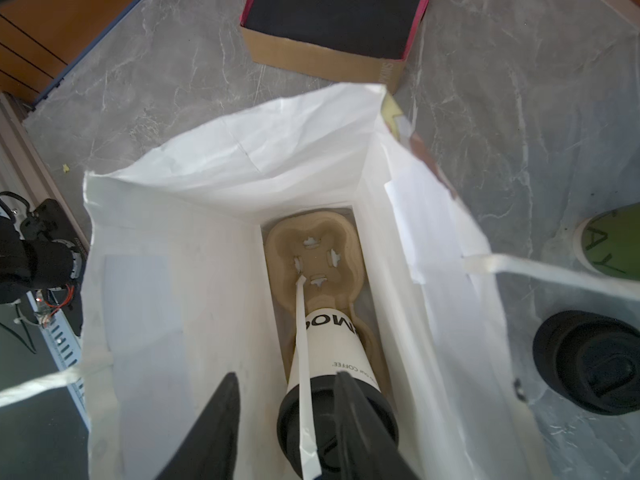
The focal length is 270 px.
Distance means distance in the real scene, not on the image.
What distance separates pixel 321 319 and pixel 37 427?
45.3 cm

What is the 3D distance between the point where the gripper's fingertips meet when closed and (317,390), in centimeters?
10.5

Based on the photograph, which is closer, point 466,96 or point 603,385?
point 603,385

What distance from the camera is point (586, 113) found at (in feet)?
1.149

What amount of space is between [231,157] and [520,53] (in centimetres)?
41.8

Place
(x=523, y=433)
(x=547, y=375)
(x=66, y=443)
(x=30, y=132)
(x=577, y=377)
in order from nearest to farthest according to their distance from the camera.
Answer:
(x=523, y=433)
(x=577, y=377)
(x=547, y=375)
(x=66, y=443)
(x=30, y=132)

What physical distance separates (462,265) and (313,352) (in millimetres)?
168

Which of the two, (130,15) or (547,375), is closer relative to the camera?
(547,375)

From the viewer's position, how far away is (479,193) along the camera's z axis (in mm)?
348

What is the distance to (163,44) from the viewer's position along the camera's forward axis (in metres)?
0.383

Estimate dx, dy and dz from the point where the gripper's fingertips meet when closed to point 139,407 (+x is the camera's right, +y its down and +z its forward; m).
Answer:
(-0.063, 0.016, 0.008)

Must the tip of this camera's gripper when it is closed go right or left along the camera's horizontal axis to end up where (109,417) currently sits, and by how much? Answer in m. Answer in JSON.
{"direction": "left", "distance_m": 0.066}

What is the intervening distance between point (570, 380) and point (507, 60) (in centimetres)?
33.9

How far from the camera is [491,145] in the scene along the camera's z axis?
35.2 centimetres

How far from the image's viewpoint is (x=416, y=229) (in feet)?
0.368

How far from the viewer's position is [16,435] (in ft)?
1.136

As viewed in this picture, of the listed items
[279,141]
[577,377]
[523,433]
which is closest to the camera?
[523,433]

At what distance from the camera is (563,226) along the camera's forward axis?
13.46 inches

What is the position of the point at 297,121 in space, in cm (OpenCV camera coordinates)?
(-0.9, -4.0, 9.6)

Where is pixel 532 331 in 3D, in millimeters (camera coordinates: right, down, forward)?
(234, 94, 334)

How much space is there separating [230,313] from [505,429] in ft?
0.549

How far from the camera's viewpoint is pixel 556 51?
0.357 meters

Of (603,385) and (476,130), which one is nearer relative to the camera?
(603,385)

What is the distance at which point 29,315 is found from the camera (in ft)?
1.156

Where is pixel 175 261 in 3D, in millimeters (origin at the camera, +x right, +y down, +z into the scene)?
(-82, 11, 142)

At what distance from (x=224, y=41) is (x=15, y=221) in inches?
15.89

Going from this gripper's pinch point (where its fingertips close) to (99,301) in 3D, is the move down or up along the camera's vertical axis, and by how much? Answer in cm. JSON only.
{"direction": "up", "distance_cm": 2.6}
